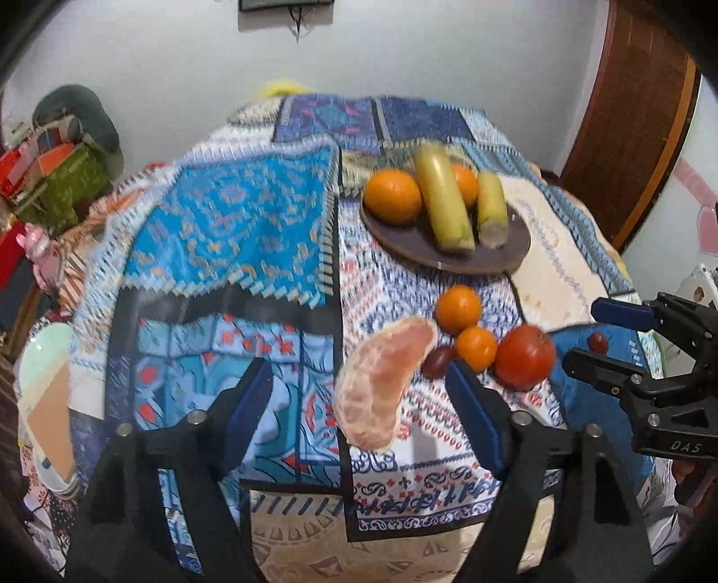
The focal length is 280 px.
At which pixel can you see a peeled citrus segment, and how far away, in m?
(382,385), 0.166 m

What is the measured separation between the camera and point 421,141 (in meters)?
0.448

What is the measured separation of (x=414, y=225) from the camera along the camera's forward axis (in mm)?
282

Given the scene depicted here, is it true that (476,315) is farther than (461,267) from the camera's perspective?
No

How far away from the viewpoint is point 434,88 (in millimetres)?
1131

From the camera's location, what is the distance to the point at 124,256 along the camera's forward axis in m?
0.194

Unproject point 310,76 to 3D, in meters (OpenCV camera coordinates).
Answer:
(-0.227, -0.974, 0.973)

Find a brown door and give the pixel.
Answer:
(637,125)

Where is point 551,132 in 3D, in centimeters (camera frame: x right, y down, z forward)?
(143.6, -117.5, 144.5)

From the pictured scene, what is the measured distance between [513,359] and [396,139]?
443 mm

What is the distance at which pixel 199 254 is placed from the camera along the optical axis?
22.1 centimetres

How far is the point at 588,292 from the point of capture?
247 millimetres

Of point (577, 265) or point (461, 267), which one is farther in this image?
point (577, 265)

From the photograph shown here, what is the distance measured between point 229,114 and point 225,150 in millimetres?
951

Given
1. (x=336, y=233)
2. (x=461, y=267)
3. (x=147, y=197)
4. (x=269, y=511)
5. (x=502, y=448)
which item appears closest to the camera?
(x=502, y=448)

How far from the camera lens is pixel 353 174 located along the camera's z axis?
35.9cm

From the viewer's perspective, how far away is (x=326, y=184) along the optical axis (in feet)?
1.006

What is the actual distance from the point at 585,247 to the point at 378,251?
32.5 cm

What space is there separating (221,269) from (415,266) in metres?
0.176
